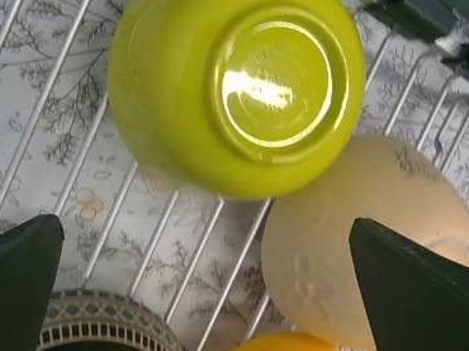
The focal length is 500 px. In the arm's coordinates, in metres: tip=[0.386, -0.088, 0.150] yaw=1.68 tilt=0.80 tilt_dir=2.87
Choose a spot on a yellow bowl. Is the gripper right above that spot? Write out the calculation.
Yellow bowl: at (237, 79)
Where the gripper would land: (125, 170)
Gap right in the image: about 0.023 m
Gap up in the image: about 0.046 m
Image right, in the arm's axes = (cos(yaw), sin(yaw)) = (cos(1.68), sin(1.68)) = (-0.109, 0.994)
Image up, in the arm's axes = (-sin(yaw), cos(yaw)) = (-0.994, -0.109)
Move = gap right * image right + gap up * image up = 0.023 * (-0.109, 0.994) + 0.046 * (-0.994, -0.109) = (-0.048, 0.018) m
Target = tip + move = (0.386, -0.088) + (-0.048, 0.018) = (0.338, -0.070) m
Distance to move = sqrt((-0.048)^2 + 0.018^2) = 0.051 m
Lined up (within 0.02 m)? 0.051 >= 0.02, so no
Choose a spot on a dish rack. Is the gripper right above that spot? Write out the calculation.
Dish rack: at (451, 114)
Where the gripper would land: (125, 170)
Gap right in the image: about 0.202 m
Gap up in the image: about 0.028 m
Image right, in the arm's axes = (cos(yaw), sin(yaw)) = (cos(1.68), sin(1.68)) = (-0.109, 0.994)
Image up, in the arm's axes = (-sin(yaw), cos(yaw)) = (-0.994, -0.109)
Move = gap right * image right + gap up * image up = 0.202 * (-0.109, 0.994) + 0.028 * (-0.994, -0.109) = (-0.050, 0.198) m
Target = tip + move = (0.386, -0.088) + (-0.050, 0.198) = (0.336, 0.110) m
Distance to move = sqrt((-0.050)^2 + 0.198^2) = 0.204 m
Lined up (within 0.02 m)? 0.204 >= 0.02, so no
